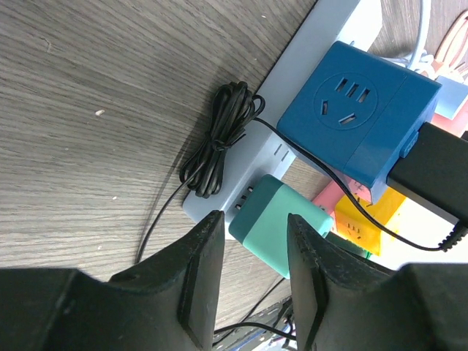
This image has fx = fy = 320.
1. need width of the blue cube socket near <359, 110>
6.3 cm
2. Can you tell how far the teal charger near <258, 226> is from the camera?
17.0 cm
